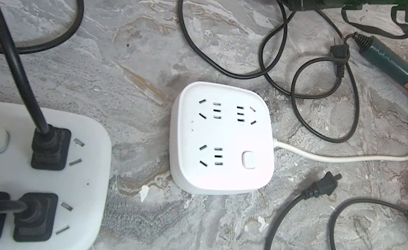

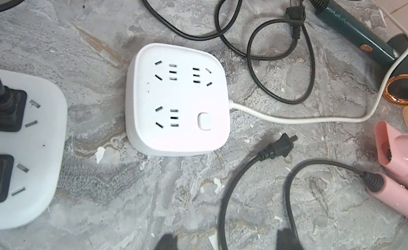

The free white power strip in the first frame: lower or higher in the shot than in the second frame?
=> Lower.
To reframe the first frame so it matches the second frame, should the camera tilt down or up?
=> Down.
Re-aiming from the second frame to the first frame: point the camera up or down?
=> Up.
